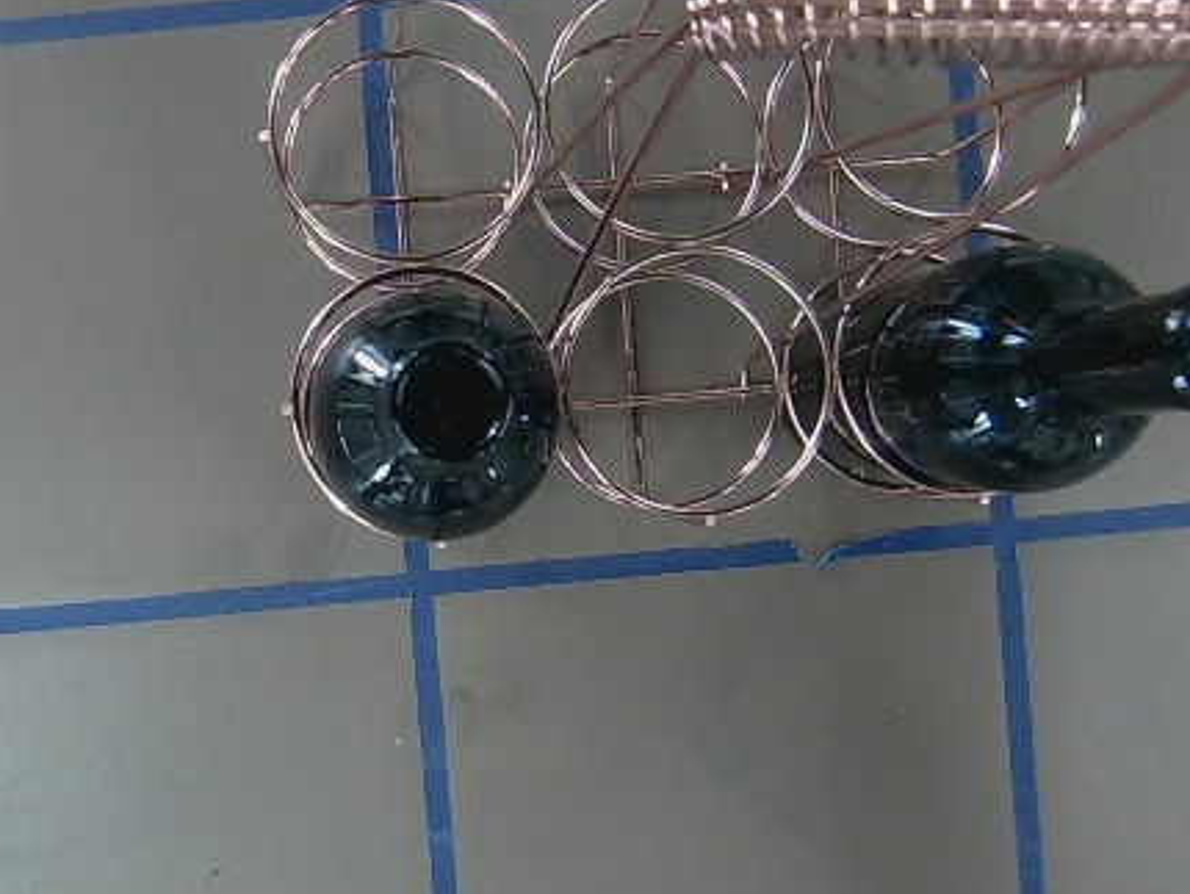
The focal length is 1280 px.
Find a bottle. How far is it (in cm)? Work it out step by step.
Position in the image: (1008, 369)
Opposite edges: (1058, 247), (1058, 485)
Apparent size = 485 - 247 = 238 px
True size: about 6.6 cm
Depth = focal length * true size / apparent size = 1280 * 6.6 / 238 = 35.5 cm
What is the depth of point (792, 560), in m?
0.520
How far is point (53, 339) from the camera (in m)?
0.520
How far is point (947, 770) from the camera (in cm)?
52.1
